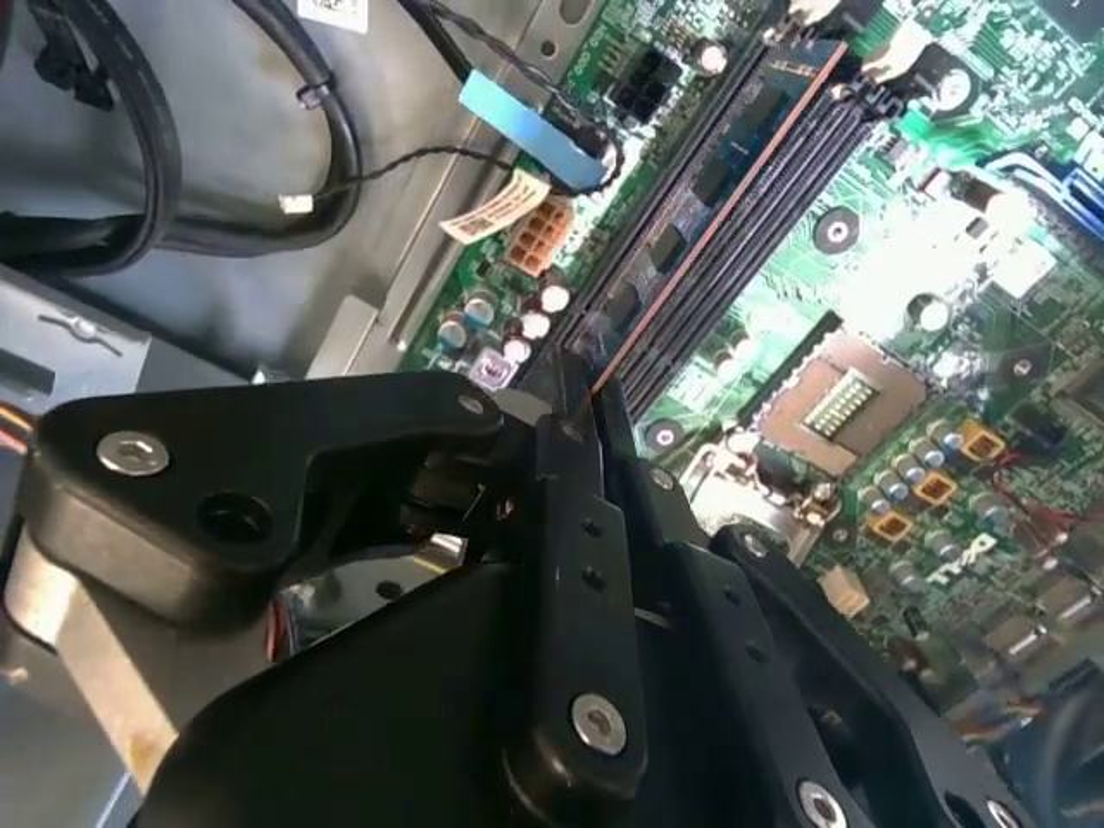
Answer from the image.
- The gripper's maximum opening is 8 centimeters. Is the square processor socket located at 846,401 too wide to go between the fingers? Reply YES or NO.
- NO
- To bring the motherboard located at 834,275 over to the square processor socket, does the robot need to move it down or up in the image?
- Down
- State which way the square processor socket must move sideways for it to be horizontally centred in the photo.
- Left
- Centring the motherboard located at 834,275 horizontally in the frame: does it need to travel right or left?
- Left
